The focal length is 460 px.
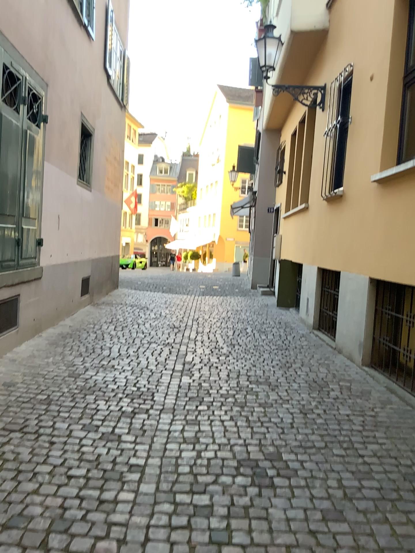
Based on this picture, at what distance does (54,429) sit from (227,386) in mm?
1607

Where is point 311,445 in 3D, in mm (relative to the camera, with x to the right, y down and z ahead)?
(678, 1132, 2969)

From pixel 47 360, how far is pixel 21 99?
2.69 meters

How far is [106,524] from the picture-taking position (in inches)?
81.6

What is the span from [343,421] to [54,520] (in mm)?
2158

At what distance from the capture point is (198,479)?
250cm

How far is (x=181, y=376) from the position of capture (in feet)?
14.3

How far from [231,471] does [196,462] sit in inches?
8.7

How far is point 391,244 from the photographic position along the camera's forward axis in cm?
459

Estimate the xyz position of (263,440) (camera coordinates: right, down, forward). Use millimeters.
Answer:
(376, 1122, 3018)

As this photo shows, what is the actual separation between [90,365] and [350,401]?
242 cm

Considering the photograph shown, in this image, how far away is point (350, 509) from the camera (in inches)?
89.1

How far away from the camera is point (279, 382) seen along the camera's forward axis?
425cm

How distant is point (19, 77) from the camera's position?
15.1ft

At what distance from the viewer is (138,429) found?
124 inches

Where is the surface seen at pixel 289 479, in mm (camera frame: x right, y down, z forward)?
(457, 1153, 2523)

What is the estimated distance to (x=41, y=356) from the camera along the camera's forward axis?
457 cm
